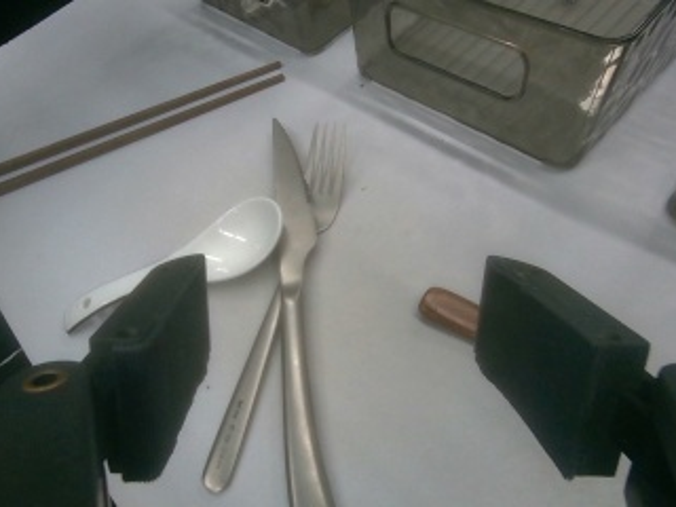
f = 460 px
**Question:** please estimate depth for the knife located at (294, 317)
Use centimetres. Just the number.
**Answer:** 21.9

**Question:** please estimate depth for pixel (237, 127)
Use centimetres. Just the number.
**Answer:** 30.4

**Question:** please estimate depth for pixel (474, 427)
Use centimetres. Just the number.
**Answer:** 19.1

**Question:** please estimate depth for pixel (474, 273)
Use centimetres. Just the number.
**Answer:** 22.6

